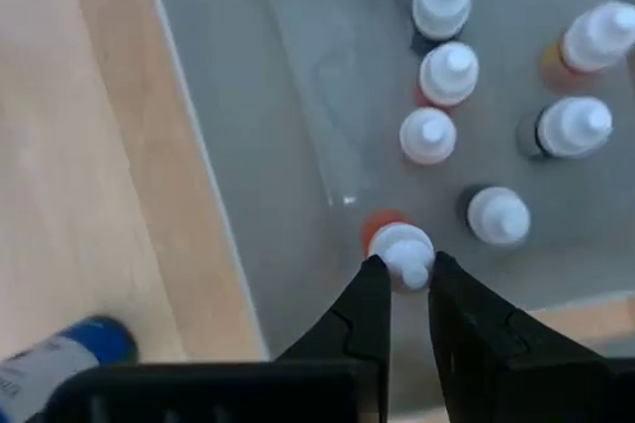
**The white cap at column 575, row 128, left of the hand or right of it?**
The white cap at column 575, row 128? right.

**As seen by the hand camera, should the hand move up or down to line up on the white cap at column 575, row 128?**
Up in the wrist-cam view.

